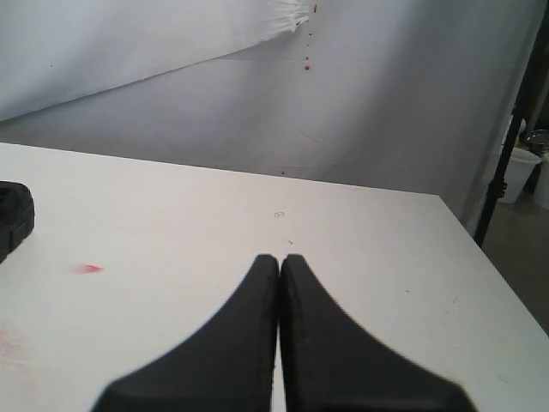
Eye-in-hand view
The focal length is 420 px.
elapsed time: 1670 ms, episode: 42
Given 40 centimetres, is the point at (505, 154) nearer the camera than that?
no
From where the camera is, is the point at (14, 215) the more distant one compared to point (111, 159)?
no
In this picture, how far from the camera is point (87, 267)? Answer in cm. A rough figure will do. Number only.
45
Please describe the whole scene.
A mostly bare white table with a few reddish marks on it stands in front of a pale sheet hung as a backdrop. Dark gripper fingers reach in from the bottom, and part of a black object shows at the left edge. On the right there is a dark upright pole, with some pale containers behind it.
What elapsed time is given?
The elapsed time given is 1670 ms.
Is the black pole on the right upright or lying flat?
Upright, leaning slightly
